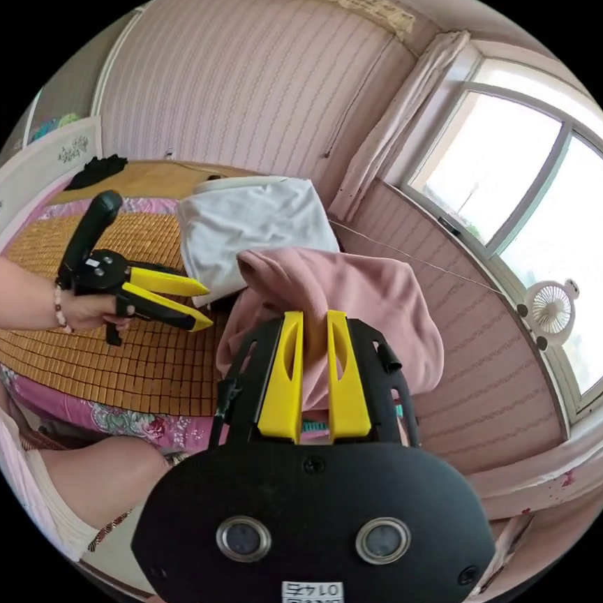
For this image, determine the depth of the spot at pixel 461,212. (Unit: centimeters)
115.8
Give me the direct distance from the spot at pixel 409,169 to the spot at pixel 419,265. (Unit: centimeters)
103.7
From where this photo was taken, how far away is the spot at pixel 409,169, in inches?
58.9
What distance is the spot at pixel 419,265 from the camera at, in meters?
1.341
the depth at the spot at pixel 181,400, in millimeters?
413
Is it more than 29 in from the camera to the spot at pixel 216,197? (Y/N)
N
